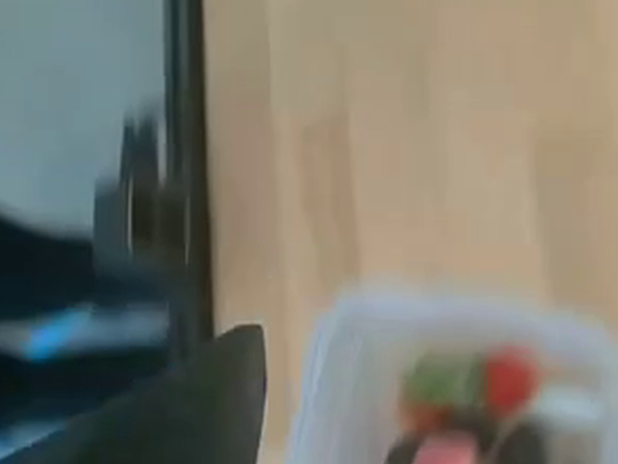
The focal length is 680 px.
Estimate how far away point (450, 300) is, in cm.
33.5
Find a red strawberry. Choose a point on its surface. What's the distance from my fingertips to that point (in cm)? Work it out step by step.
Where the fingertips would meet: pixel (468, 368), depth ≈ 10.9 cm
Red strawberry: pixel (509, 365), depth ≈ 31.4 cm
Ahead = object depth - fingertip depth = 31.4 - 10.9 = 20.5 cm
Right of the fingertips ≈ 3.9 cm
Down from the fingertips ≈ 3.4 cm
Straight-line distance = sqrt(ahead^2 + right^2 + down^2) = sqrt(20.5^2 + 3.9^2 + 3.4^2) = 21.1 cm
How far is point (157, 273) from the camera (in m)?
0.40
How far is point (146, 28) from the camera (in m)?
0.47
